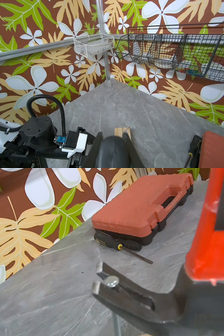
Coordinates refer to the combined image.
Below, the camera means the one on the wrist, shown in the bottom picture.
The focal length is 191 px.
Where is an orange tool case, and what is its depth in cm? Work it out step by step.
Pixel: (143, 205)
Opposite edges: (102, 244), (189, 173)
Apparent span = √((189 − 102)² + (244 − 173)²) = 112 px
Actual span ≈ 31.0 cm
Depth = focal length × actual span ÷ apparent span = 191 × 31.0 ÷ 112 = 52.9 cm
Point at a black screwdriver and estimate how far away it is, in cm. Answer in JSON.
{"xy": [118, 246], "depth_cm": 45.4}
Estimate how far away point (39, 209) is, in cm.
57.0
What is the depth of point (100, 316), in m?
0.33
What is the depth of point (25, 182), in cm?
52.8
